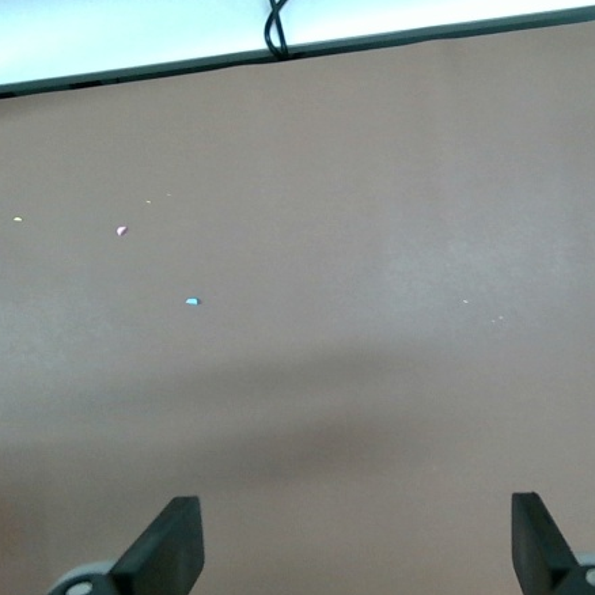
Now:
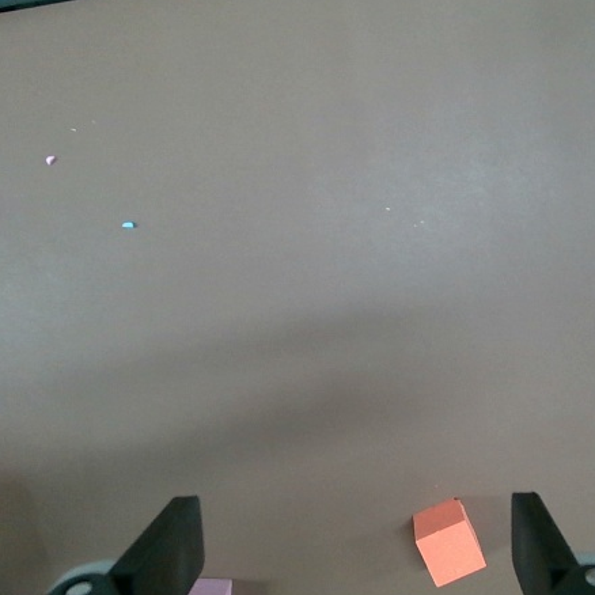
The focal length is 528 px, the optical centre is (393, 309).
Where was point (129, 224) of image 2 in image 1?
[193, 301]
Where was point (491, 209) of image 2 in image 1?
[573, 307]
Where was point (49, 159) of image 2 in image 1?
[120, 230]
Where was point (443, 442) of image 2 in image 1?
[510, 557]
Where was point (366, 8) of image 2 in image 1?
[453, 97]
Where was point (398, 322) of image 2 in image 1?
[468, 421]
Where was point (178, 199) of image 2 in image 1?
[246, 277]
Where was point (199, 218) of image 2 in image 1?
[265, 297]
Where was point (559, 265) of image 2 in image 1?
out of view
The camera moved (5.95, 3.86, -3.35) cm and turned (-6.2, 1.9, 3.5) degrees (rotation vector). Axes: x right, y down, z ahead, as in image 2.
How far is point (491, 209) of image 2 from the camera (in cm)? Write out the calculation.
Match in image 1: (573, 307)
Lens distortion: small
Without the rotation = (573, 307) rotated by (6.2, -1.9, -3.5) degrees = (553, 240)
Shift in x = 553 - 491 = 62 px
Pixels from centre = 553 - 393 = 160 px
Depth = (focal length * move right - pixels from centre * move ahead) / shift = (528 * 5.95 - 160 * (-3.35)) / 62 = (3141.6 - (-536)) / 62 = 3677.6 / 62 = 59.3 cm
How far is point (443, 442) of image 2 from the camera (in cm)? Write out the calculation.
Match in image 1: (510, 557)
Lens distortion: small
Without the rotation = (510, 557) rotated by (6.2, -1.9, -3.5) degrees = (500, 482)
Shift in x = 500 - 443 = 57 px
Pixels from centre = 500 - 393 = 107 px
Depth = (focal length * move right - pixels from centre * move ahead) / shift = (528 * 5.95 - 107 * (-3.35)) / 57 = (3141.6 - (-358.45)) / 57 = 3500.05 / 57 = 61.4 cm
